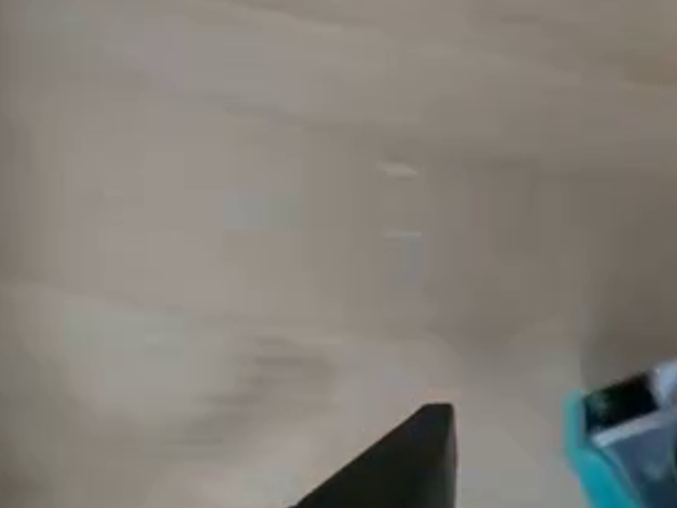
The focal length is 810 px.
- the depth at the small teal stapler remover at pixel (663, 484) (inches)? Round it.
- 3 in
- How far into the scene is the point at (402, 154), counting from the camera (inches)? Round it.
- 4 in
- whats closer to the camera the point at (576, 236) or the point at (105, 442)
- The point at (576, 236)
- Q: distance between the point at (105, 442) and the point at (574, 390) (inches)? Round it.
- 3 in
